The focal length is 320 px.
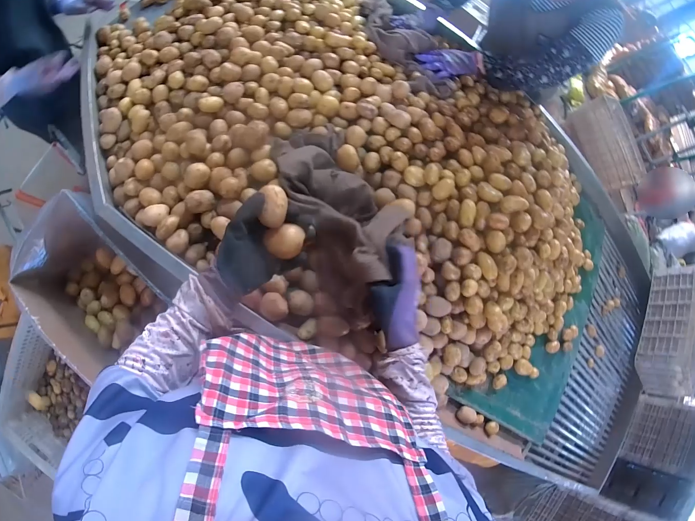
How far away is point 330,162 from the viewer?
0.559m

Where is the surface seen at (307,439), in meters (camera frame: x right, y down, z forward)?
(-0.030, 0.136, 0.210)

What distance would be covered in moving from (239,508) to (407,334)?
32.6 centimetres

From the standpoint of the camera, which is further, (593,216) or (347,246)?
(593,216)

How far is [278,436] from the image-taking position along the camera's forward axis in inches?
7.99

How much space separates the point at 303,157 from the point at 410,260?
0.259 metres

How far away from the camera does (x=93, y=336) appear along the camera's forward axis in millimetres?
566

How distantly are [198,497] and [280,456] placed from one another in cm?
7.2

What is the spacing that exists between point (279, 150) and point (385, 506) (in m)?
0.549

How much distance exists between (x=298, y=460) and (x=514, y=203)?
1.827 feet

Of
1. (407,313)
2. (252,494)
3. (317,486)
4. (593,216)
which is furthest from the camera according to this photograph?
(593,216)

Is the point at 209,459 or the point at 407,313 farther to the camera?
the point at 407,313

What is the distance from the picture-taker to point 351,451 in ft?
0.718

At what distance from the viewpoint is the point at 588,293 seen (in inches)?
33.31

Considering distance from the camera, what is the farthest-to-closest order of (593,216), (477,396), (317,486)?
(593,216) → (477,396) → (317,486)

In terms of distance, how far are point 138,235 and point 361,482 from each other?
0.485 meters

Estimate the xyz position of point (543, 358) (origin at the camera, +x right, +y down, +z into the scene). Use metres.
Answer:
(0.564, 0.269, 0.741)

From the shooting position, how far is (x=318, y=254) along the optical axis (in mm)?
543

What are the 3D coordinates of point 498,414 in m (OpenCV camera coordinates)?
(0.396, 0.391, 0.674)

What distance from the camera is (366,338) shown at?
56.1cm

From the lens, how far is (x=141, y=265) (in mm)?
534

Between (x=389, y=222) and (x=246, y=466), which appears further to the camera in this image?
(x=389, y=222)

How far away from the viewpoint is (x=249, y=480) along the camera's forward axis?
165 millimetres
